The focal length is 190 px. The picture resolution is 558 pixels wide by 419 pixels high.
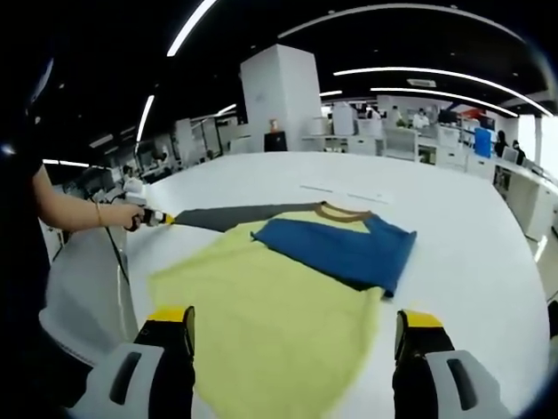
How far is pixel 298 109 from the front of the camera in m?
2.914

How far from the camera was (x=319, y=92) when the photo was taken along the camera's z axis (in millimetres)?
3163

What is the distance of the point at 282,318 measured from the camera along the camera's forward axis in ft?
0.659

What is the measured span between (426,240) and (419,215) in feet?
0.334

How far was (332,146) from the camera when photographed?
9.278 feet

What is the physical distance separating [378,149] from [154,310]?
254.0 cm

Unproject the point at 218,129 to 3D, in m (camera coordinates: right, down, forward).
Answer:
(-2.014, -2.641, 5.582)

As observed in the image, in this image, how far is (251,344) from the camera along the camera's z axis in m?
0.172

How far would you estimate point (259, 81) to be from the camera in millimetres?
2822

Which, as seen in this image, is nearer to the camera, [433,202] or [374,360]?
[374,360]

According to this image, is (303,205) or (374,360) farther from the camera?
(303,205)

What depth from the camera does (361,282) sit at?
21.7 centimetres

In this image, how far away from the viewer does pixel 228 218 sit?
489mm

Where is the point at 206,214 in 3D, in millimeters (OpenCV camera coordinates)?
(-219, 14, 541)

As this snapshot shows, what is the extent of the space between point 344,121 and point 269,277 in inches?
100.96

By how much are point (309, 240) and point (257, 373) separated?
0.769ft

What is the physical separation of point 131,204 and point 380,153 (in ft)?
8.026

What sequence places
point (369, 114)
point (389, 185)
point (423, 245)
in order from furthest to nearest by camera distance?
point (369, 114)
point (389, 185)
point (423, 245)

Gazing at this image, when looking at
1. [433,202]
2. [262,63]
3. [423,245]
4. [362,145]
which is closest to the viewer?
[423,245]

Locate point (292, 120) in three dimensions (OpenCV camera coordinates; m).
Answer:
(0.207, -1.479, 2.878)

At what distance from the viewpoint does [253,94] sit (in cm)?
303.0

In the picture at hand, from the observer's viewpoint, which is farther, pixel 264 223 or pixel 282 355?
pixel 264 223

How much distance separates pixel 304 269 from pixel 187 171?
167.2 cm
